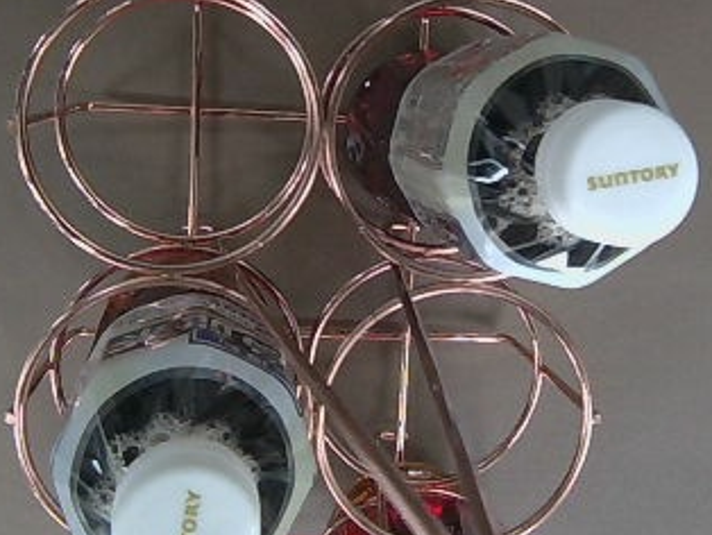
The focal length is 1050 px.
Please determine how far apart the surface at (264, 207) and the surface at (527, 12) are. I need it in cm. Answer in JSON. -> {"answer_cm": 13.1}
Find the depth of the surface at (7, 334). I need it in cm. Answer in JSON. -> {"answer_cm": 43.6}
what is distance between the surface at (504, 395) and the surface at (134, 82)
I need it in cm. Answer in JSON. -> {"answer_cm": 19.9}
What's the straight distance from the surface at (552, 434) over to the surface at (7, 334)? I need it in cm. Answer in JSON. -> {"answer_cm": 22.9}
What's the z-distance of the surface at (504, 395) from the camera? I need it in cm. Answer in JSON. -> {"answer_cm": 44.9}
